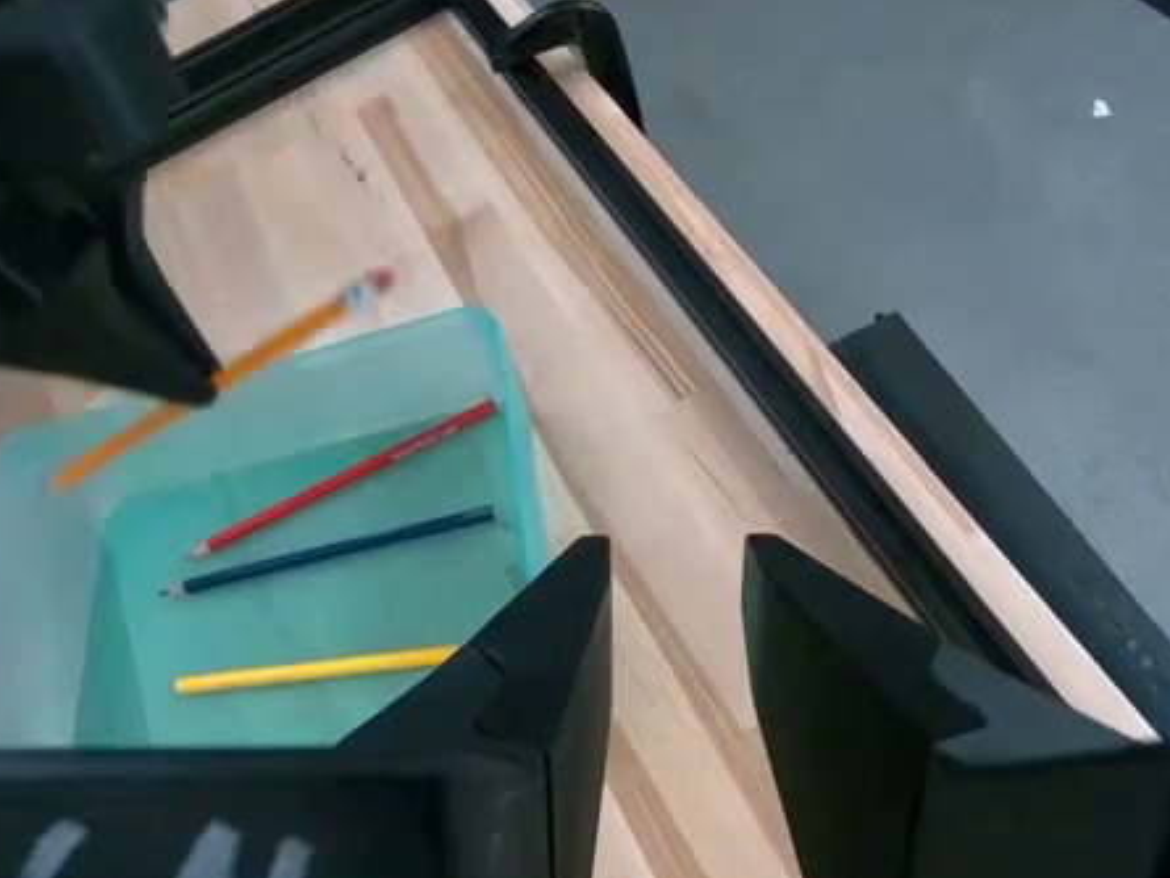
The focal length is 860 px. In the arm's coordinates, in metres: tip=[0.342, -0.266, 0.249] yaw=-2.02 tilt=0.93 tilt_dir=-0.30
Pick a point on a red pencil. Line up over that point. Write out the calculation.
Red pencil: at (479, 411)
Spot straight below the gripper: (769, 827)
Offset right in the picture ≈ -0.127 m
Offset up in the picture ≈ 0.197 m
Picture right, in the arm's axes = (cos(yaw), sin(yaw)) = (cos(-2.02), sin(-2.02)) = (-0.434, -0.901)
Picture up, in the arm's axes = (-sin(yaw), cos(yaw)) = (0.901, -0.434)
Move = offset right × picture right + offset up × picture up = -0.127 × (-0.434, -0.901) + 0.197 × (0.901, -0.434) = (0.233, 0.029) m
New position = tip + move = (0.342, -0.266) + (0.233, 0.029) = (0.575, -0.237) m
Length of the move = √(0.233² + 0.029²) = 0.235 m
Already lined up (within 0.02 m)? 0.235 ≥ 0.02, so no
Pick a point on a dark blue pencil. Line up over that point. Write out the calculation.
Dark blue pencil: at (474, 516)
Spot straight below the gripper: (769, 827)
Offset right in the picture ≈ -0.126 m
Offset up in the picture ≈ 0.138 m
Picture right, in the arm's axes = (cos(yaw), sin(yaw)) = (cos(-2.02), sin(-2.02)) = (-0.434, -0.901)
Picture up, in the arm's axes = (-sin(yaw), cos(yaw)) = (0.901, -0.434)
Move = offset right × picture right + offset up × picture up = -0.126 × (-0.434, -0.901) + 0.138 × (0.901, -0.434) = (0.179, 0.054) m
New position = tip + move = (0.342, -0.266) + (0.179, 0.054) = (0.521, -0.212) m
Length of the move = √(0.179² + 0.054²) = 0.187 m
Already lined up (within 0.02 m)? 0.187 ≥ 0.02, so no
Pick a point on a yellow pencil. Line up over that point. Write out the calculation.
Yellow pencil: at (277, 676)
Spot straight below the gripper: (769, 827)
Offset right in the picture ≈ -0.216 m
Offset up in the picture ≈ 0.067 m
Picture right, in the arm's axes = (cos(yaw), sin(yaw)) = (cos(-2.02), sin(-2.02)) = (-0.434, -0.901)
Picture up, in the arm's axes = (-sin(yaw), cos(yaw)) = (0.901, -0.434)
Move = offset right × picture right + offset up × picture up = -0.216 × (-0.434, -0.901) + 0.067 × (0.901, -0.434) = (0.154, 0.166) m
New position = tip + move = (0.342, -0.266) + (0.154, 0.166) = (0.496, -0.100) m
Length of the move = √(0.154² + 0.166²) = 0.226 m
Already lined up (within 0.02 m)? 0.226 ≥ 0.02, so no
